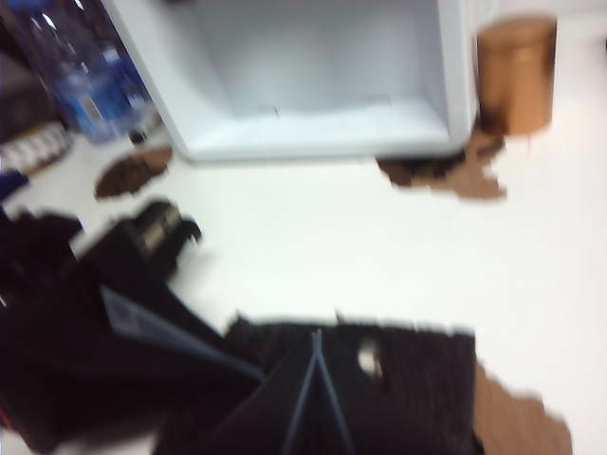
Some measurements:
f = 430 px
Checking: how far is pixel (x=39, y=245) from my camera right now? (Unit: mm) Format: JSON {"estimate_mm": 162}
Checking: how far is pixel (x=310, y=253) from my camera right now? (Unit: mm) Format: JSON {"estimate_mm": 261}
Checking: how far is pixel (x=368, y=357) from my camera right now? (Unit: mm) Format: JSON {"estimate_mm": 161}
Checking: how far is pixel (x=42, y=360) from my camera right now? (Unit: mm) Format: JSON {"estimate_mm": 136}
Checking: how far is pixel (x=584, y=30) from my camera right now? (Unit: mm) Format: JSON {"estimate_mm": 387}
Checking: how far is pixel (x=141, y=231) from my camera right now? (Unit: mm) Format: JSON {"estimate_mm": 215}
